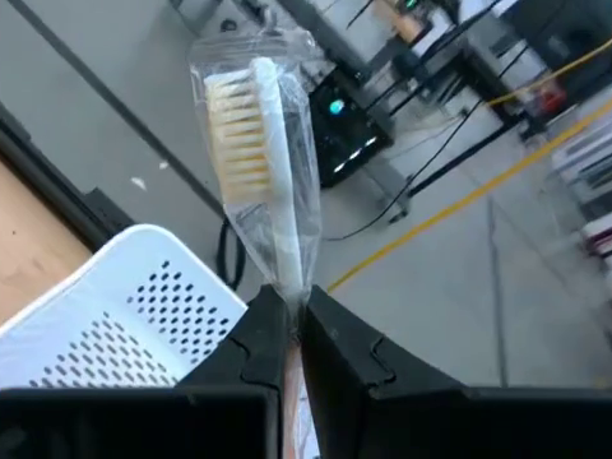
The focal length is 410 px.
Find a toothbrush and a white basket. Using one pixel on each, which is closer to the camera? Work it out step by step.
Toothbrush: at (244, 107), depth ≈ 8.3 cm
White basket: at (134, 319), depth ≈ 30.0 cm
Comparison: 8.3 < 30.0
Answer: toothbrush
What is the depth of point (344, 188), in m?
2.55
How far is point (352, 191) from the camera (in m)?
2.58
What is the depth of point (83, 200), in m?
0.32
